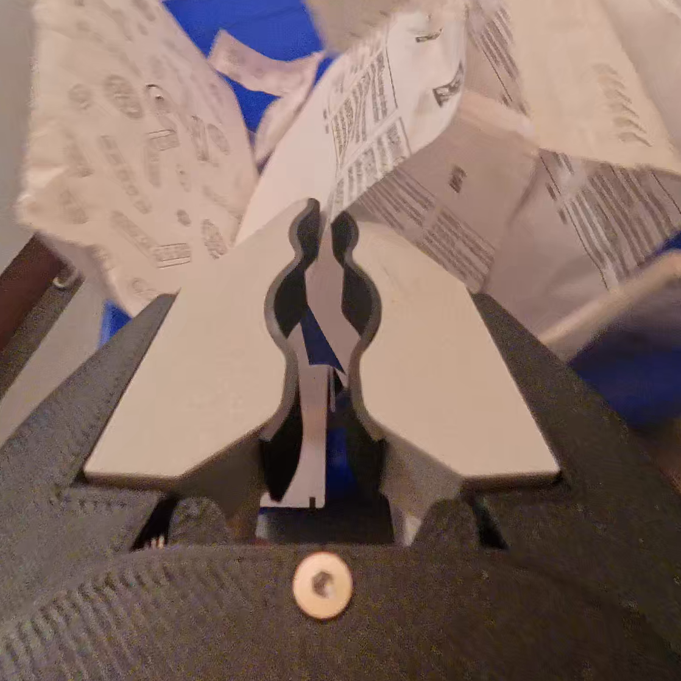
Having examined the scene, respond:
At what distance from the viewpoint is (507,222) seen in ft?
0.556

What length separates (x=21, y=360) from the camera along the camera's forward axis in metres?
0.290

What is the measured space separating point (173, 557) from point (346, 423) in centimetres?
12.6

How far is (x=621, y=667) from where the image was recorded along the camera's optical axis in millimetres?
52

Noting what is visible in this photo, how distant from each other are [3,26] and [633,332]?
0.669 m

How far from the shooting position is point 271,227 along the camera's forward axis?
0.113 meters

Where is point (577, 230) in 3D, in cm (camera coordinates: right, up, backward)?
(7.6, 3.7, -15.5)

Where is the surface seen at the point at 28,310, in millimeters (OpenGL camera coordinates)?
(-191, 22, -299)

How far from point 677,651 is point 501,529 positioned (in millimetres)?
18

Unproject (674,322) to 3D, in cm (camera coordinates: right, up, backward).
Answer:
(11.2, 0.8, -16.8)

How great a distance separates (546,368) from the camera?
8.3cm

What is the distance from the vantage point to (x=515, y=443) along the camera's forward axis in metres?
0.073

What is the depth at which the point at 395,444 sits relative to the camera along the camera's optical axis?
0.073m

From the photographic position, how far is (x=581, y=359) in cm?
18.0

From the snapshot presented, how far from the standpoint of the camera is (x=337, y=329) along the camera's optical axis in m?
0.174
